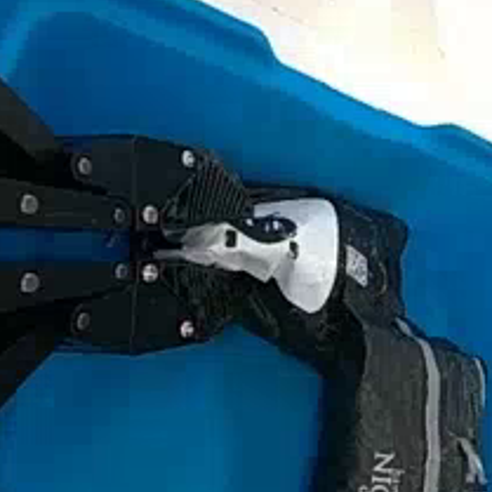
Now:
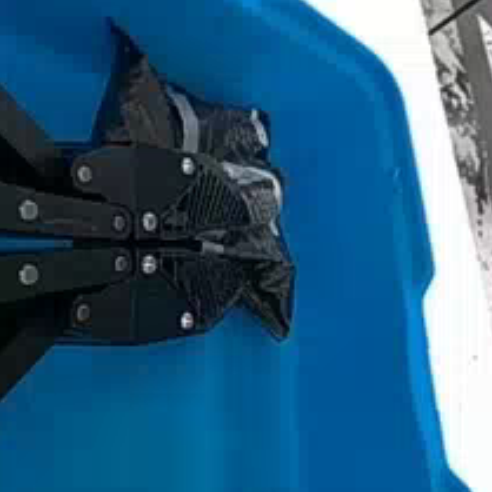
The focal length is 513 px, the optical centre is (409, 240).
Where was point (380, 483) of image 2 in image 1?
out of view
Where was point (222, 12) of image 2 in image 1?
[400, 161]
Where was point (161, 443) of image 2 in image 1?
out of view
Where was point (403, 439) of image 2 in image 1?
out of view
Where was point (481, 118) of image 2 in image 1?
out of view
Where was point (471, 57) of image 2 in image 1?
out of view
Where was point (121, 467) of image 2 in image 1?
out of view
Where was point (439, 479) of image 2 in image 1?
out of view
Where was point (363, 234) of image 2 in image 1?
out of view
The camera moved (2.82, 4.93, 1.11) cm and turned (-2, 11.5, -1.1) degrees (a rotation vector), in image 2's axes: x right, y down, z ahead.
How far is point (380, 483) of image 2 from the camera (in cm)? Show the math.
In image 1: out of view, so can't triangulate
Depth by eye ~ 20.3 cm
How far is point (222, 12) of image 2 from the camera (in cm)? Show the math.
In image 1: (400, 161)
Lens distortion: small
Without the rotation = (400, 161) rotated by (2, -11.5, 1.1) degrees = (297, 139)
Disparity in y = 139 - 12 = 127 px
Pixels from centre = 139 - 240 = -101 px
Depth = (focal length * move down - pixels from centre * move ahead) / disparity = (513 * 4.93 - (-101) * 1.11) / 127 = (2529.09 - (-112.11)) / 127 = 2641.2 / 127 = 20.8 cm
